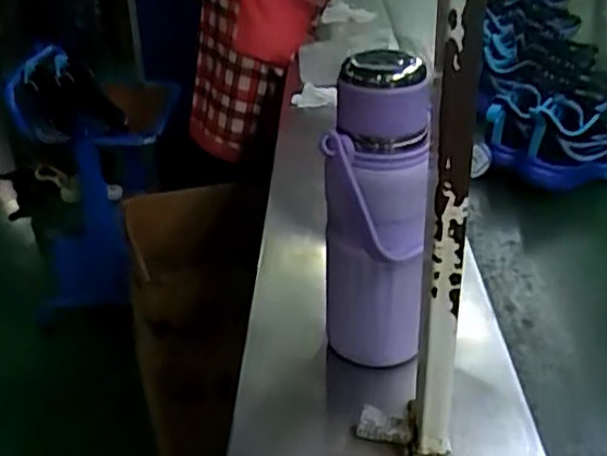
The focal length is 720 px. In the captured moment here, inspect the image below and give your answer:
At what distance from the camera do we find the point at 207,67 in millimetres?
1469

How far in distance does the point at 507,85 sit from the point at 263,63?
20.30 inches

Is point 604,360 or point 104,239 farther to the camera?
point 104,239

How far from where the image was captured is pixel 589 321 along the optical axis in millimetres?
696

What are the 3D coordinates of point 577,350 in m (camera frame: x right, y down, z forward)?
(0.253, 0.114, 0.668)

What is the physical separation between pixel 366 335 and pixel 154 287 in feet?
2.057

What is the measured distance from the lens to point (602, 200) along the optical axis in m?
1.001

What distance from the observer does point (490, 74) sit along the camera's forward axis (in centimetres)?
112.8

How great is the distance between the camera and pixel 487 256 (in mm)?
824

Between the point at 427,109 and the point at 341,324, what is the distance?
0.669 feet

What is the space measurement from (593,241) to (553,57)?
0.304m

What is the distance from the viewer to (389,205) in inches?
21.63

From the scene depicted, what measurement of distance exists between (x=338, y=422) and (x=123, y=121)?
110.2 centimetres

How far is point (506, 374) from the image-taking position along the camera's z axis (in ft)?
2.074

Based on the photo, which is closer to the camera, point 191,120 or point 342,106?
point 342,106

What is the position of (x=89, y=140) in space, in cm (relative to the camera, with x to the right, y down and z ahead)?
(-45.6, -18.7, 152.2)

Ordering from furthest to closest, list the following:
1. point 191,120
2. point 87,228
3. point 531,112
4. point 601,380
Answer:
point 87,228, point 191,120, point 531,112, point 601,380

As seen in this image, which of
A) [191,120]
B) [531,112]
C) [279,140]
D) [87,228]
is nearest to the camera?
[531,112]

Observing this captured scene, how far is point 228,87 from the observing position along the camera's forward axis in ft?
4.820

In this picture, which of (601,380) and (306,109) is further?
(306,109)

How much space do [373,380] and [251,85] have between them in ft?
3.059

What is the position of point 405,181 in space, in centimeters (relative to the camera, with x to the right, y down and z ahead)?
(7.7, -3.5, 54.2)

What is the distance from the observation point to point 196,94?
151.3 centimetres
